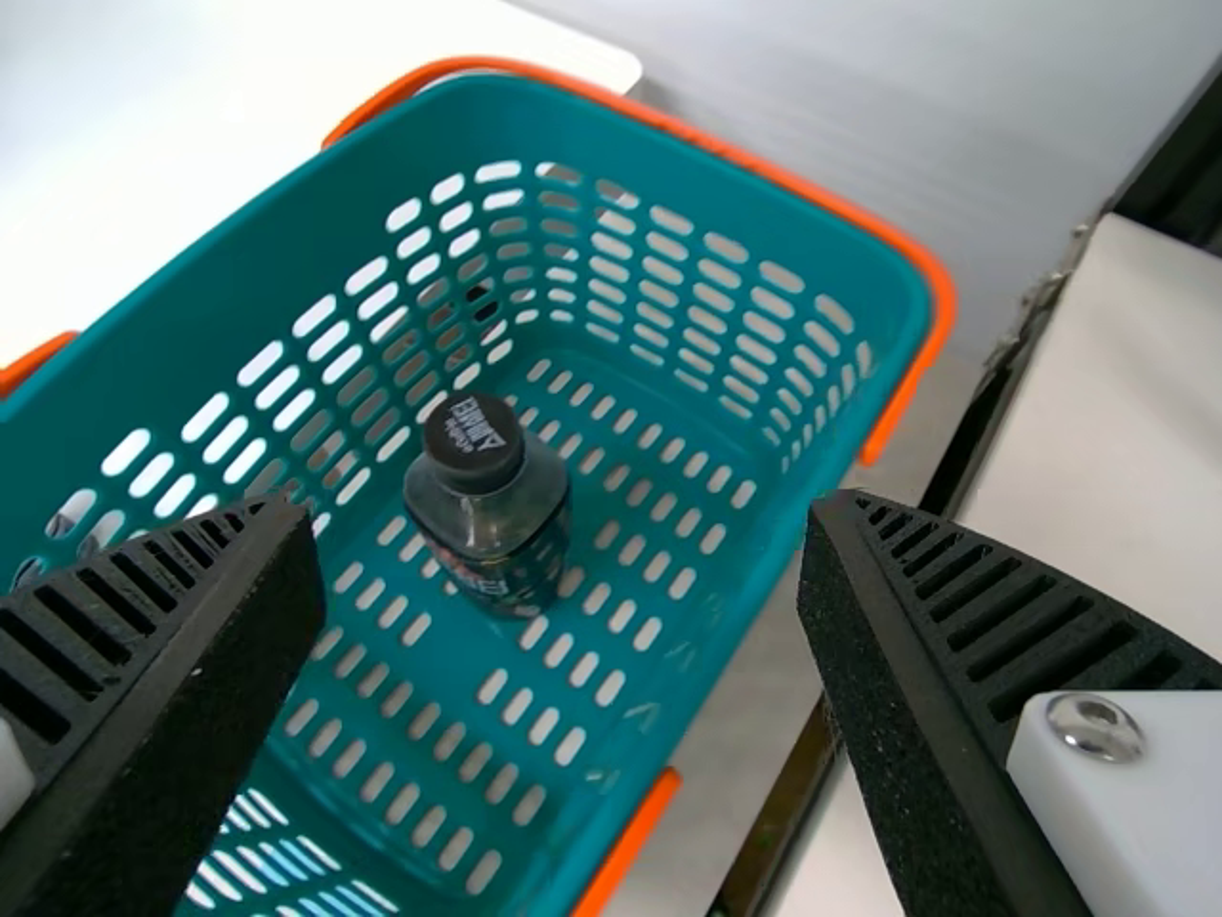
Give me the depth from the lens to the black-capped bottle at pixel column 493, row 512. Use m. 0.312 m
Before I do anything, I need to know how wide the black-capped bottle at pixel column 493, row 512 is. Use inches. 2.7 in
